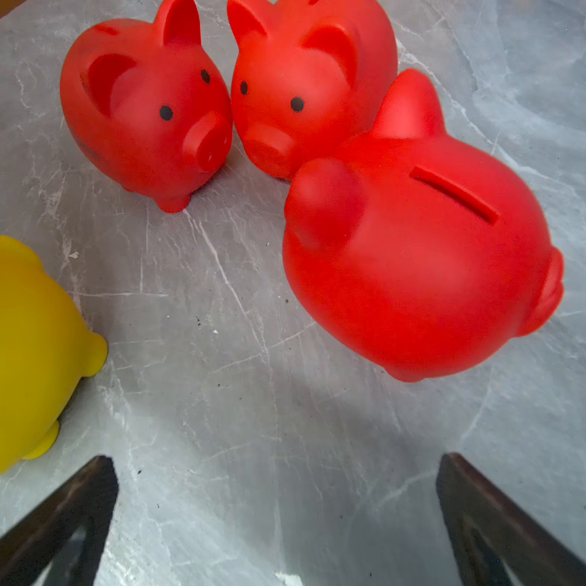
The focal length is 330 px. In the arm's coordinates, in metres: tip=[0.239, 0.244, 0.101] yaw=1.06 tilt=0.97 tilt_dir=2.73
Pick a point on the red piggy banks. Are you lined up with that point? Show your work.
Red piggy banks: at (417, 264)
Going straight down, the gripper lands at: (302, 477)
Error right in the picture ≈ 0.049 m
Error up in the picture ≈ 0.060 m
Picture right, in the arm's axes = (cos(yaw), sin(yaw)) = (cos(1.06), sin(1.06)) = (0.489, 0.872)
Picture up, in the arm's axes = (-sin(yaw), cos(yaw)) = (-0.872, 0.489)
Move = error right * picture right + error up * picture up = 0.049 * (0.489, 0.872) + 0.060 * (-0.872, 0.489) = (-0.028, 0.072) m
New position = tip + move = (0.239, 0.244) + (-0.028, 0.072) = (0.211, 0.316) m
Length of the move = sqrt((-0.028)^2 + 0.072^2) = 0.077 m
Lined up (within 0.02 m)? 0.077 >= 0.02, so no
